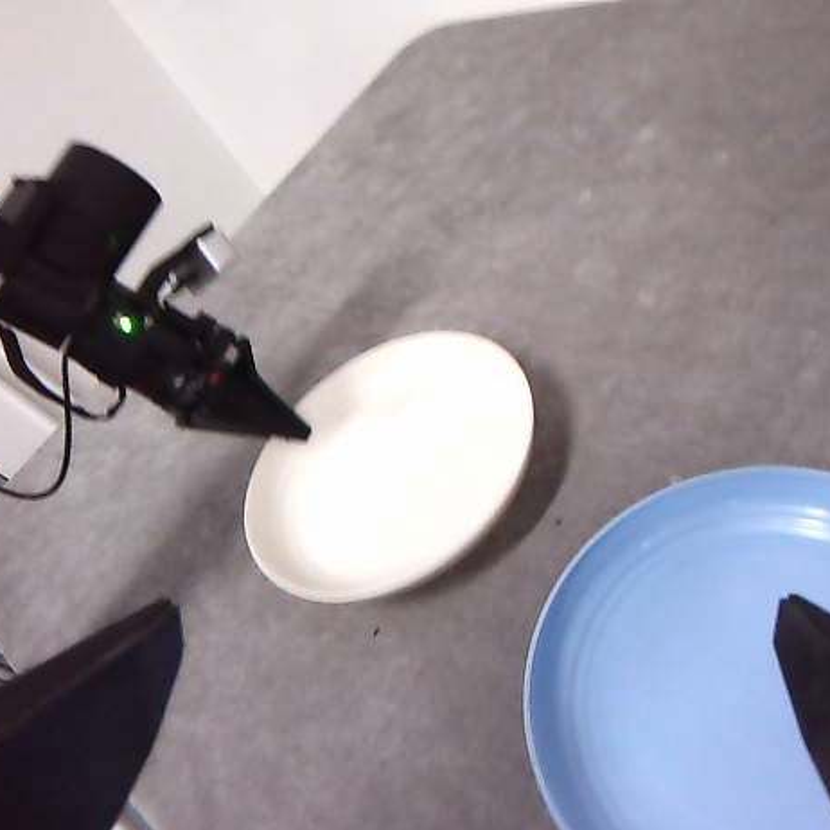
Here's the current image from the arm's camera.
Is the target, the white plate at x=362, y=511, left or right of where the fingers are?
left
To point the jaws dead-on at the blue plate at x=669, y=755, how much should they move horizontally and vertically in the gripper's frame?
right: 0.080 m, down: 0.181 m
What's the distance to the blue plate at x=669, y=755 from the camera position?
approximately 0.344 m
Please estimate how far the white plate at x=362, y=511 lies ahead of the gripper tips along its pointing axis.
approximately 0.348 m
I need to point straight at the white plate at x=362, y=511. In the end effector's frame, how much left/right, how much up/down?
left: 0.073 m, down: 0.159 m
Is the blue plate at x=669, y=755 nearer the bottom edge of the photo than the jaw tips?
yes
